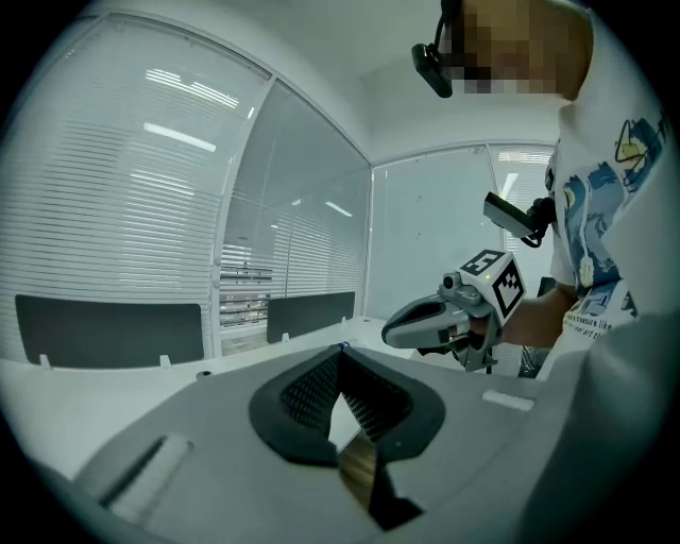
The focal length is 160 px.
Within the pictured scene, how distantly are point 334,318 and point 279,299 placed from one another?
0.485m

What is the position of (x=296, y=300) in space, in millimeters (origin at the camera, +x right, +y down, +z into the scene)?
(-239, 175, 867)

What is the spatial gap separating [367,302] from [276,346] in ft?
3.205

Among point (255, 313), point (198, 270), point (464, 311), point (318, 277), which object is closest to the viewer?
point (464, 311)

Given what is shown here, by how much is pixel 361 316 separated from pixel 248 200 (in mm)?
1270

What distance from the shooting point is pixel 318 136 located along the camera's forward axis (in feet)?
3.226

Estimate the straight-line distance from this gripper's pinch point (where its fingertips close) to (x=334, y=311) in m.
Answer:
1.054

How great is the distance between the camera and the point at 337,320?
1159 mm

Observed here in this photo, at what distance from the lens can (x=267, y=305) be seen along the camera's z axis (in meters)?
0.761

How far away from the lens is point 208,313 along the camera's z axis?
20.94 inches

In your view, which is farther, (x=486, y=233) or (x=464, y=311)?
(x=486, y=233)

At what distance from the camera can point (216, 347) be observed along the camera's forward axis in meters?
0.538

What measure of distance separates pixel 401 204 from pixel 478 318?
1.465 metres

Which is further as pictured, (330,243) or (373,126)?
(373,126)

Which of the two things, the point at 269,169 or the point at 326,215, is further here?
the point at 326,215

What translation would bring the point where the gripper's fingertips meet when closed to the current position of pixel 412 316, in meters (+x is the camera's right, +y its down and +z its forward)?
(0.100, 0.017, 0.112)

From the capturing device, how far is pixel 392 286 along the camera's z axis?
138.4 centimetres

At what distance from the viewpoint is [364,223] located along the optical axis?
4.973 feet

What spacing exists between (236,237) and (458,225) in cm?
148.6

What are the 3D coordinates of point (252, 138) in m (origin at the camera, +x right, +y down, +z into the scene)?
(-0.452, -0.673, 0.632)

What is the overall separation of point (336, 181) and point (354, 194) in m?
0.257

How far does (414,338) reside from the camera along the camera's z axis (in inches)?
7.21

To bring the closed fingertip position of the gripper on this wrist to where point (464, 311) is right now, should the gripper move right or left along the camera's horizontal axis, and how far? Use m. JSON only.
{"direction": "right", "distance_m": 0.138}

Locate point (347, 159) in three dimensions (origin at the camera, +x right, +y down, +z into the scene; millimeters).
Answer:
(71, -982, 1282)

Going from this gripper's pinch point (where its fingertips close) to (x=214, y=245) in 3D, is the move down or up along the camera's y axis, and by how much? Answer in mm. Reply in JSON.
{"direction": "up", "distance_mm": 146}

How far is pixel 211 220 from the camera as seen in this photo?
54.0 cm

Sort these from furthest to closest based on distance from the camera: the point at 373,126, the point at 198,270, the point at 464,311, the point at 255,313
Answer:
the point at 373,126
the point at 255,313
the point at 198,270
the point at 464,311
